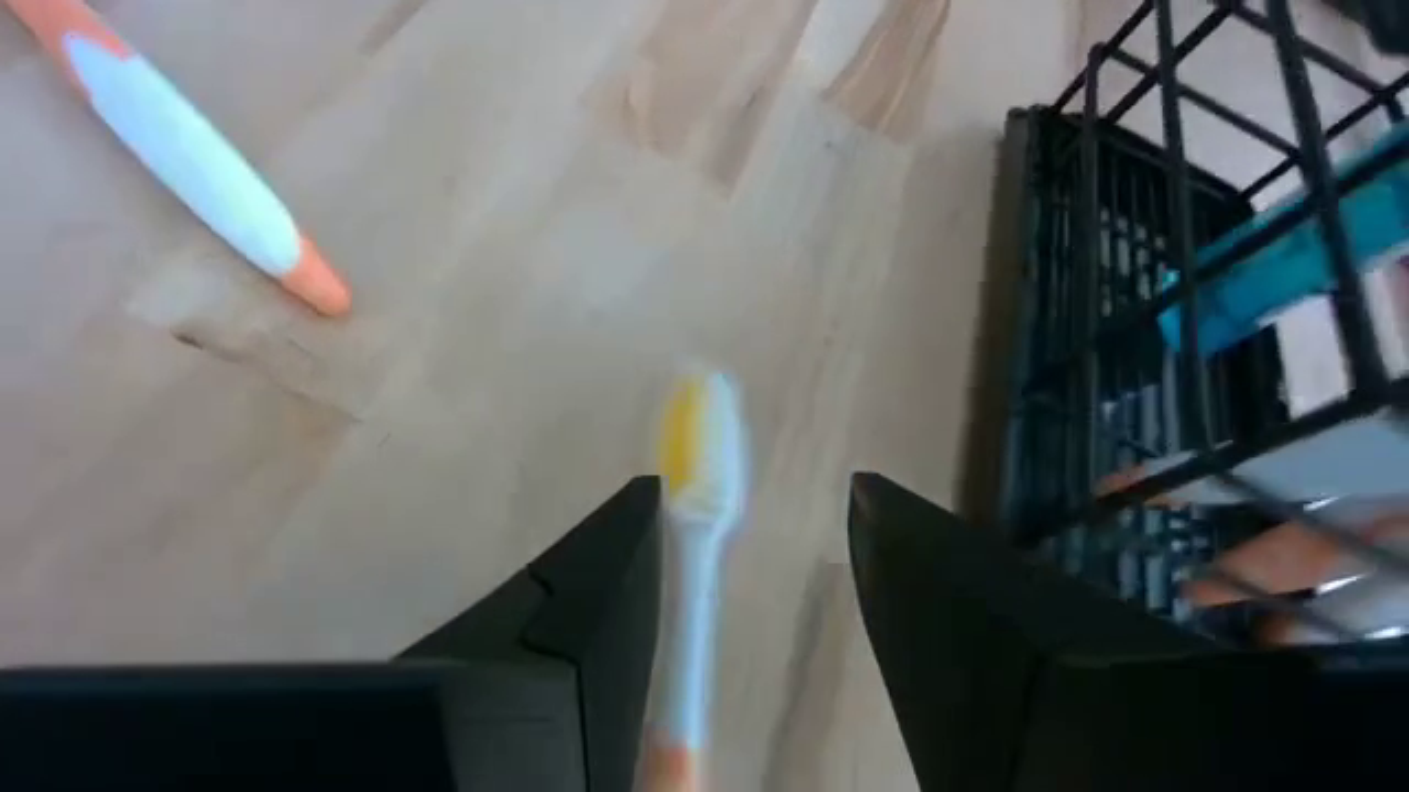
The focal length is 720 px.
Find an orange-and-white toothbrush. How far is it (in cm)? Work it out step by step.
Position in the image: (159, 124)
Edges: (156, 175), (207, 124)
Size in the image = √((207 − 156)² + (175 − 124)²) = 72 px
Real size ≈ 1.3 cm
Depth = focal length × real size / size in the image = 720 × 1.3 / 72 = 13.0 cm
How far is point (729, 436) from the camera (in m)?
0.14
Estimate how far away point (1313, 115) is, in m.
0.11
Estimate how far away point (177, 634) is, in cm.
10.1
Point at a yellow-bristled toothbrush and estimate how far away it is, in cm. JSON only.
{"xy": [701, 425], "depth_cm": 14.4}
